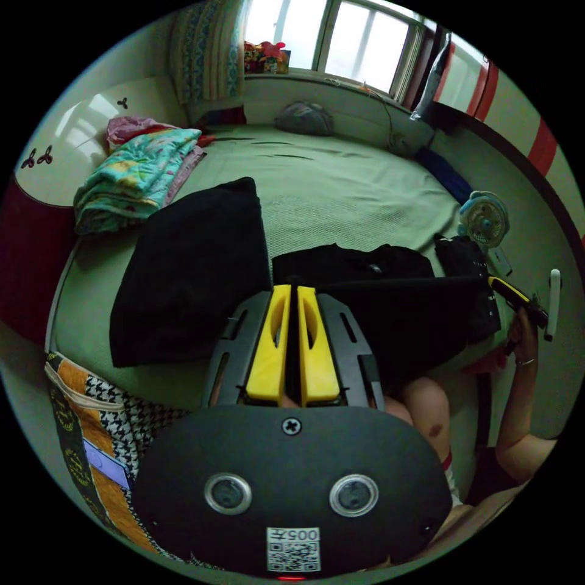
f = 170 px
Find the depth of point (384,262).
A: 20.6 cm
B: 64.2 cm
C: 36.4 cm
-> B
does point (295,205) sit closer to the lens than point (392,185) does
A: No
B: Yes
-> B
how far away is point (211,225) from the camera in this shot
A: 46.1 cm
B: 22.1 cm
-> A
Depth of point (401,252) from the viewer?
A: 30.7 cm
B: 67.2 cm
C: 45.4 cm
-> B
